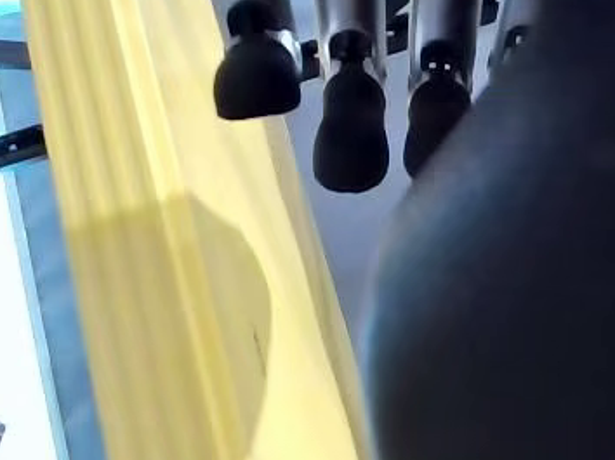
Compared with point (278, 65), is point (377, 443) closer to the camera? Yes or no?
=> yes
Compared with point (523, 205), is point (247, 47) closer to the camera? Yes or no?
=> no
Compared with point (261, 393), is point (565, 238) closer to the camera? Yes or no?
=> yes
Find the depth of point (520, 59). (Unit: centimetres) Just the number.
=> 5.8
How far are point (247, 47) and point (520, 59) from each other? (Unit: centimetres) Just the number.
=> 6.2
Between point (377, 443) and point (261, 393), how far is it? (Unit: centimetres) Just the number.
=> 11.7
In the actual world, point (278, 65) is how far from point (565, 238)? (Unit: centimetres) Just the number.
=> 7.1
